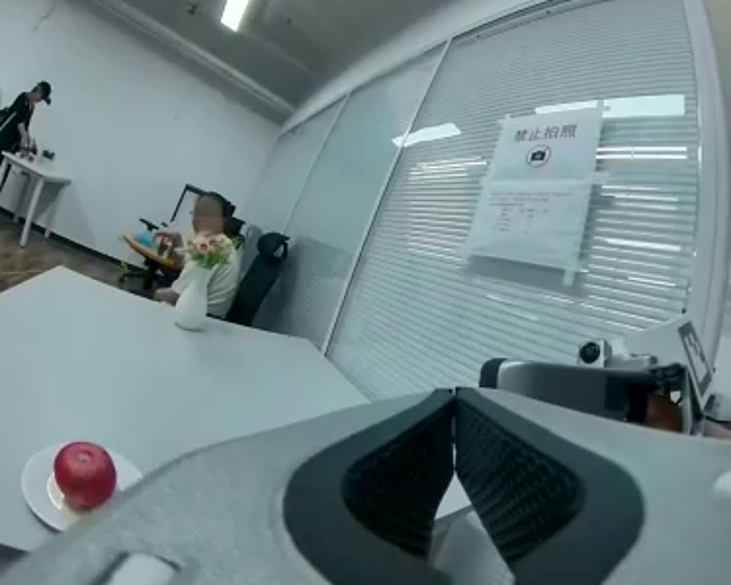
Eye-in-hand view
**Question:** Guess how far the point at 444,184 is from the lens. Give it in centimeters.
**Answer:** 94.4

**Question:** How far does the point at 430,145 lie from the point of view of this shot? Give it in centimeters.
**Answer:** 106.6

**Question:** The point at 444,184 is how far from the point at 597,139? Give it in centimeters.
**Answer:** 52.2

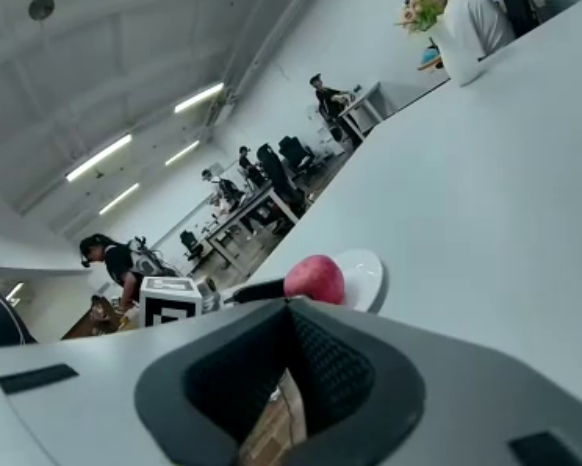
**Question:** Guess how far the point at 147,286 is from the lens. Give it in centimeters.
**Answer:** 22.7

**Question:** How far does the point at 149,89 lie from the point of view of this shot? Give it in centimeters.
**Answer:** 377.0

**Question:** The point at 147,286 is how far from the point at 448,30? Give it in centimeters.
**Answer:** 88.8

